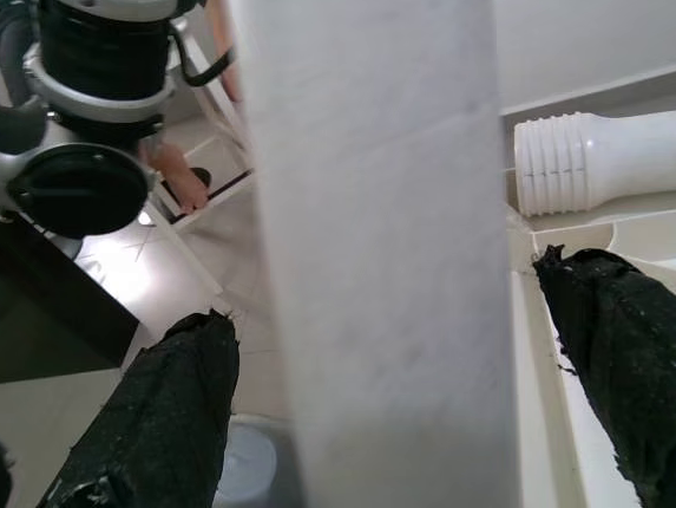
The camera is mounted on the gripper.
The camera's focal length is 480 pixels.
which nearer the point at [338, 405] vs the point at [89, 128] = The point at [338, 405]
the point at [326, 262] camera distance = 0.060 metres
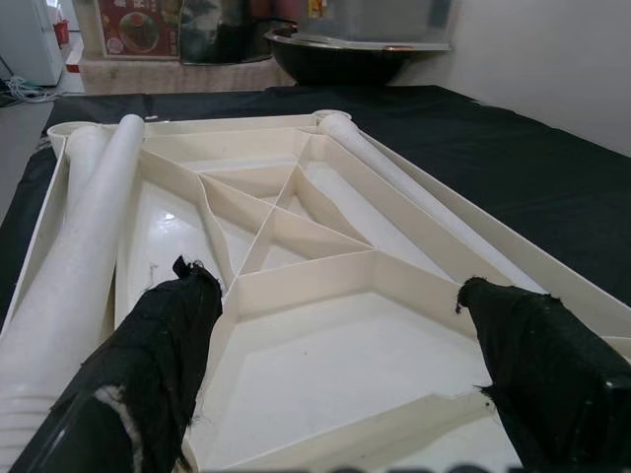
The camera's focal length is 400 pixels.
which nearer the point at [421, 29] vs the point at [390, 186] = The point at [390, 186]
the point at [219, 175] camera distance = 0.400 metres
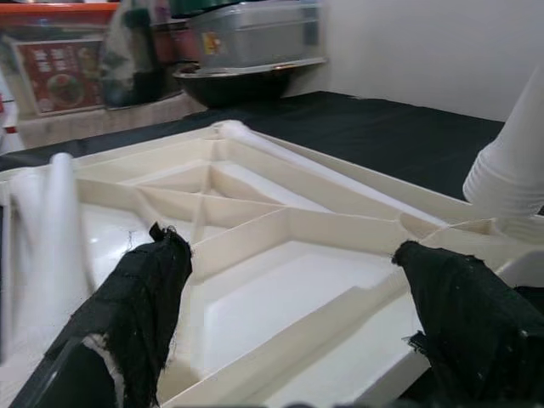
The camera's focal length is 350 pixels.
which nearer the point at [298, 246] vs the point at [525, 161] = The point at [525, 161]
the point at [264, 138] camera distance = 0.516 metres
